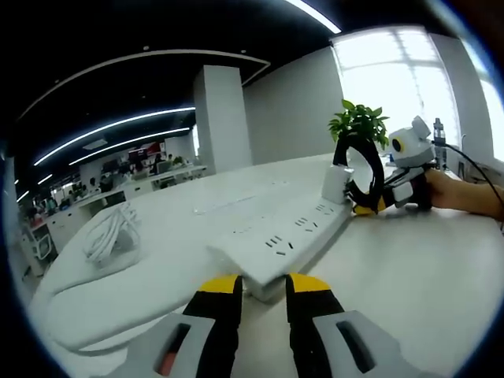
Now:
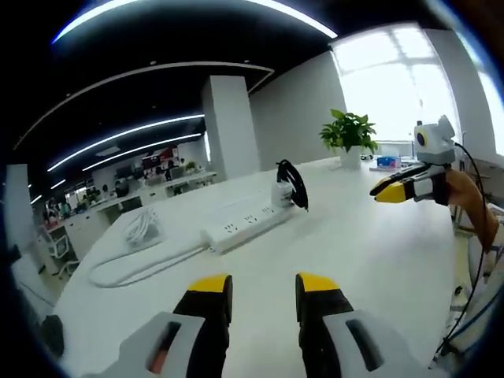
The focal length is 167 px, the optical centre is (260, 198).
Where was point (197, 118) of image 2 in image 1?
[186, 111]
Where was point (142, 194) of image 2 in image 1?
[127, 189]
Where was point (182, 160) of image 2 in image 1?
[169, 155]
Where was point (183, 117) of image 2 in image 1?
[173, 110]
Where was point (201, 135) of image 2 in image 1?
[189, 129]
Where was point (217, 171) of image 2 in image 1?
[207, 165]
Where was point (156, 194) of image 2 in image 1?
[141, 189]
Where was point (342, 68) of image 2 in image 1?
[343, 65]
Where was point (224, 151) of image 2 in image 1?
[215, 144]
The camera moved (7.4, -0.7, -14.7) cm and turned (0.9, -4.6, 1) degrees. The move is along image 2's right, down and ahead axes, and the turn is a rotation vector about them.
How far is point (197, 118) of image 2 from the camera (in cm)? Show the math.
Match in image 1: (186, 111)
Lens distortion: too large to triangulate
Depth by eye ~ 455.6 cm
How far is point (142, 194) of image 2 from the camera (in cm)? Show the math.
Match in image 1: (127, 189)
Lens distortion: too large to triangulate
Depth by eye ~ 191.0 cm
